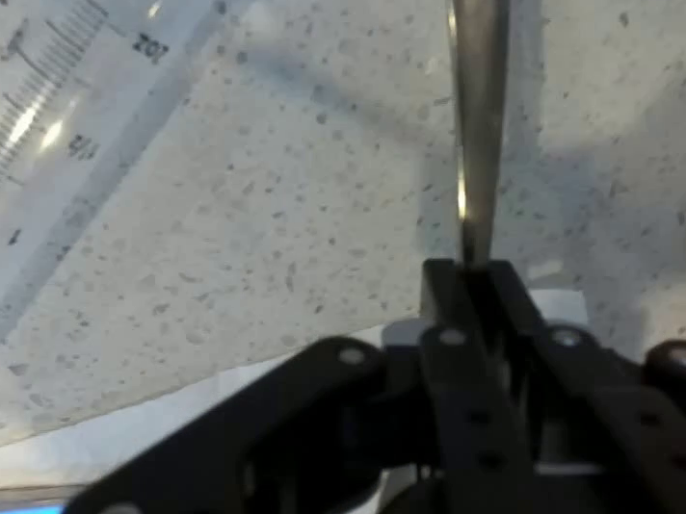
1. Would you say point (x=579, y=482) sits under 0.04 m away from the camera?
No.
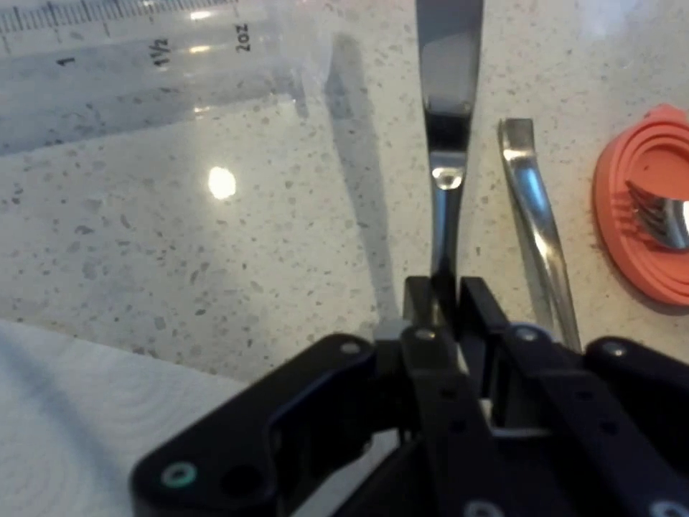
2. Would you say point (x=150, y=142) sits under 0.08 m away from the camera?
No.
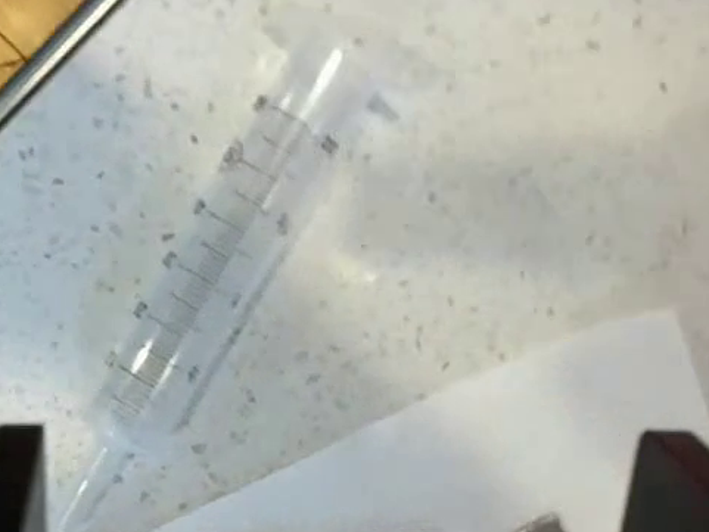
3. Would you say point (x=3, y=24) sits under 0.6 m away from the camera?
No.
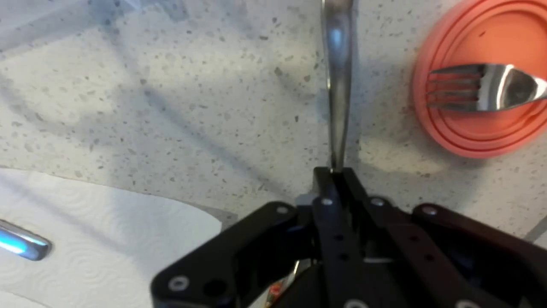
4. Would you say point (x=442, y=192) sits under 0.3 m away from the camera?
Yes.
